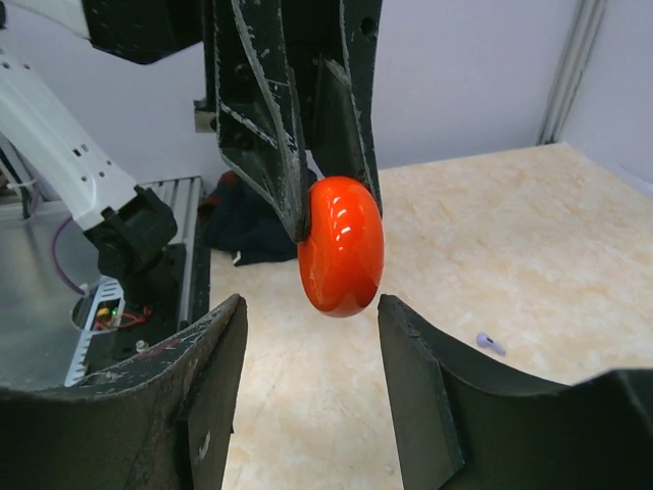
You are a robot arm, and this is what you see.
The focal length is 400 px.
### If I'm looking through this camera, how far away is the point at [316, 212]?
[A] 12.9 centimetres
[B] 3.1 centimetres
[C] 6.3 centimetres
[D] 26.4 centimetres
A

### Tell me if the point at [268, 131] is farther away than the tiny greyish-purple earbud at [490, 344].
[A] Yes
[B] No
B

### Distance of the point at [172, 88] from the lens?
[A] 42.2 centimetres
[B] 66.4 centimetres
B

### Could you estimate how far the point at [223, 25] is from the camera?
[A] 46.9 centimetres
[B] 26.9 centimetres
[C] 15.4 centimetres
C

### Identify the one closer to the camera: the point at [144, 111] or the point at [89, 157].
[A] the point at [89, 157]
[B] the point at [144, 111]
A

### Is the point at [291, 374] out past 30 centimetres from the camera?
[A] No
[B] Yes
B

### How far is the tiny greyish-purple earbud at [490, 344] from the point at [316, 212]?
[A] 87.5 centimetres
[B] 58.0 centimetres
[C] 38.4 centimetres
C

